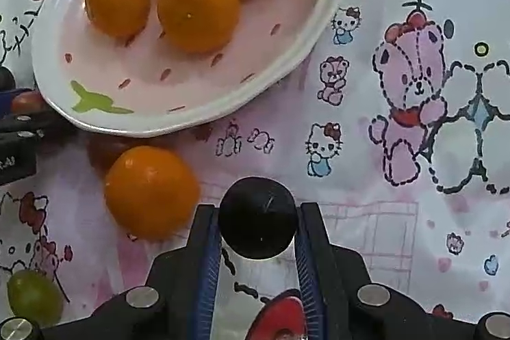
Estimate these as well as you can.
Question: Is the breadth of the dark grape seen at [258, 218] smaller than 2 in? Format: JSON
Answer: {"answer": true}

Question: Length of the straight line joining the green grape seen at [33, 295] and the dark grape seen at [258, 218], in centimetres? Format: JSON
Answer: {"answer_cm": 14.1}

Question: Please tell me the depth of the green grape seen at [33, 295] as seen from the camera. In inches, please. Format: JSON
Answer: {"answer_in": 6.8}

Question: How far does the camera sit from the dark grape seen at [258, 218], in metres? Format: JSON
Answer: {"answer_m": 0.112}

